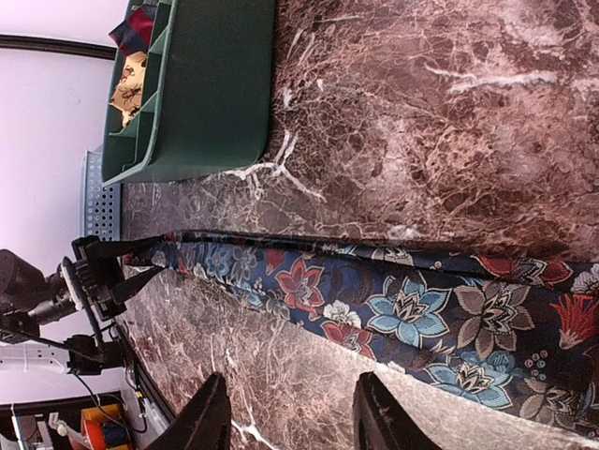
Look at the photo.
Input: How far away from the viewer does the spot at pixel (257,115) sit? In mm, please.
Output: 202 mm
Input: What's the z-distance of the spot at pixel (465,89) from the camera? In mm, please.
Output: 114 mm
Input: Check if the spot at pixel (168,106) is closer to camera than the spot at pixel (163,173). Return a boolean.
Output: true
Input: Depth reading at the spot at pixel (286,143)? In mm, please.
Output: 203 mm
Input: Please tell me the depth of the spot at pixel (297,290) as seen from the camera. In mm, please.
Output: 173 mm
